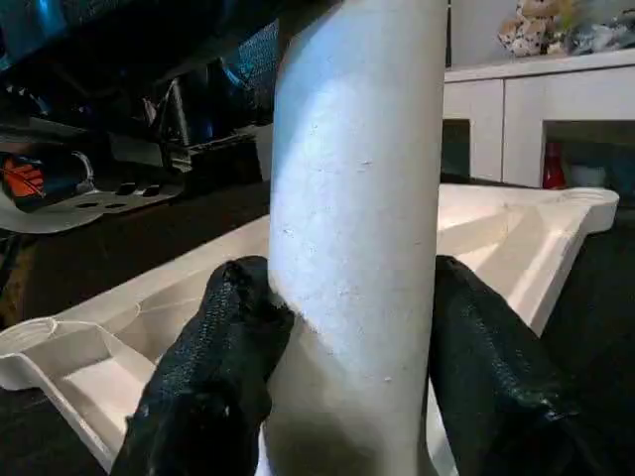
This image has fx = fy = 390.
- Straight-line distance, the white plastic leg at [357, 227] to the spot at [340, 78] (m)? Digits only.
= 0.033
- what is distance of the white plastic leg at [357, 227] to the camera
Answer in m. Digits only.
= 0.085
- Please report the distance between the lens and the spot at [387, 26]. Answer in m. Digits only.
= 0.085
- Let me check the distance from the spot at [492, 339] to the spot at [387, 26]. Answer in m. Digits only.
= 0.069
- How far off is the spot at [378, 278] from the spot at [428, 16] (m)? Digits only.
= 0.060
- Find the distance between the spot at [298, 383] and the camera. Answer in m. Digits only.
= 0.088
